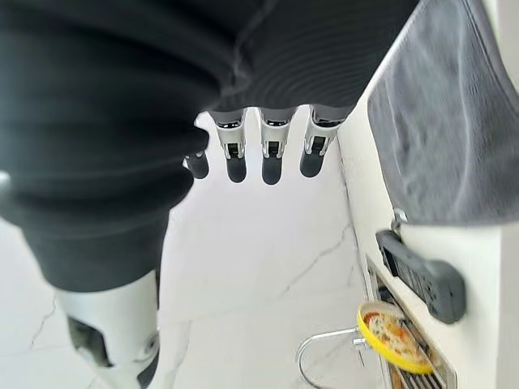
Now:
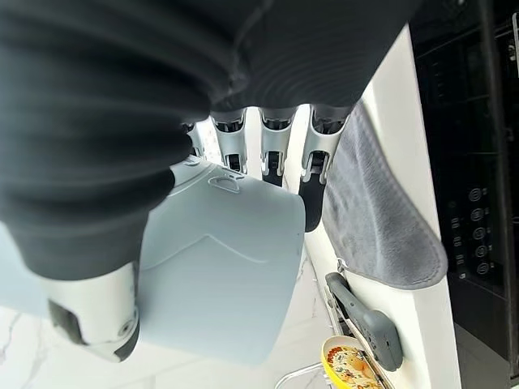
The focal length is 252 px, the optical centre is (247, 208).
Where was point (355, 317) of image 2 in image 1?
[412, 268]
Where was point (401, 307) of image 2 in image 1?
[476, 252]
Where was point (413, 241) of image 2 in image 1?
[517, 161]
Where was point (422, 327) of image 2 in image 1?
[503, 270]
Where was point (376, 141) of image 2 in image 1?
[490, 34]
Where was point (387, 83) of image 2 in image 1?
out of view
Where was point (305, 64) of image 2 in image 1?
on the gripper
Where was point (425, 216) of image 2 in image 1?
out of view
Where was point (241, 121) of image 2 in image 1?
on the gripper
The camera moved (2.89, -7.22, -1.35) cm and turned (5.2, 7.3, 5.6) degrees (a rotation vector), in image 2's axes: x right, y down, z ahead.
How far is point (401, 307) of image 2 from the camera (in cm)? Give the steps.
In image 1: (476, 252)
Lens distortion: small
Corrected for the turn = (476, 252) rotated by (-5.2, -7.3, -5.6) degrees = (430, 251)
Shift in y = 251 - 307 = -56 px
Pixels from centre = 251 - 208 = 43 px
Depth = (focal length * move down - pixels from centre * move ahead) / shift = (252 * (-7.22) - 43 * (-1.35)) / (-56) = (-1819.44 - (-58.05)) / (-56) = -1761.39 / (-56) = 31.5 cm
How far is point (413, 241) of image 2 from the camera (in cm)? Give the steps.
In image 1: (517, 161)
Lens distortion: small
Corrected for the turn = (517, 161) rotated by (-5.2, -7.3, -5.6) degrees = (449, 167)
Shift in y = 167 - 241 = -74 px
Pixels from centre = 167 - 208 = -41 px
Depth = (focal length * move down - pixels from centre * move ahead) / shift = (252 * (-7.22) - (-41) * (-1.35)) / (-74) = (-1819.44 - 55.35) / (-74) = -1874.79 / (-74) = 25.3 cm
